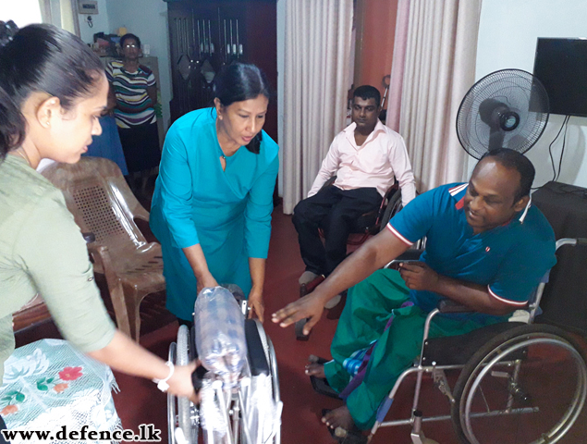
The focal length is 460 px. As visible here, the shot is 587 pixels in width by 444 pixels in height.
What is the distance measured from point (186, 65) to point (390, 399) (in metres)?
3.84

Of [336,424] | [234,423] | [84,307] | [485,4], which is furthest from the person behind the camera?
[485,4]

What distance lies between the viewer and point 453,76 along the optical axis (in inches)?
115

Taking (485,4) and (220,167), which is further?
(485,4)

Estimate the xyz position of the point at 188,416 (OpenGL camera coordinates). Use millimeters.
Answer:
(-237, -437, -1041)

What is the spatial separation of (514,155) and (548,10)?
163 cm

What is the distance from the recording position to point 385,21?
3.74 meters

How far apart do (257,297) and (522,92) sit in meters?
1.56

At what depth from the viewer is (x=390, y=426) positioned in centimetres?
187

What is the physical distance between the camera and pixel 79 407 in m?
1.34

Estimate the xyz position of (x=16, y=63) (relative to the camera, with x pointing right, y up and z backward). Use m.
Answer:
(-0.45, 0.26, -0.76)

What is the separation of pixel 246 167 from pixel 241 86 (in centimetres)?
29

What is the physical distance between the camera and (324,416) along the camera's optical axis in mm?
1793

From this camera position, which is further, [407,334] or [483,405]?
[483,405]

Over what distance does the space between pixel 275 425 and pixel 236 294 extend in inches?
17.3

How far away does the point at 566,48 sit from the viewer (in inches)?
94.3

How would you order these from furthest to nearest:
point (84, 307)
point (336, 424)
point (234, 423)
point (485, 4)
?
point (485, 4), point (336, 424), point (234, 423), point (84, 307)

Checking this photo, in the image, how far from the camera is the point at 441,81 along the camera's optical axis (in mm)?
2953

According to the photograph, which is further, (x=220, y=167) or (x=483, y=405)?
(x=483, y=405)

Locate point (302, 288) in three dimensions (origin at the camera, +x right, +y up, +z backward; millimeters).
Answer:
(53, -381, -2680)

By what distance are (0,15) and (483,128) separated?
420 cm

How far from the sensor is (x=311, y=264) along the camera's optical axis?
2.90 meters

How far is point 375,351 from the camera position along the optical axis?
62.5 inches
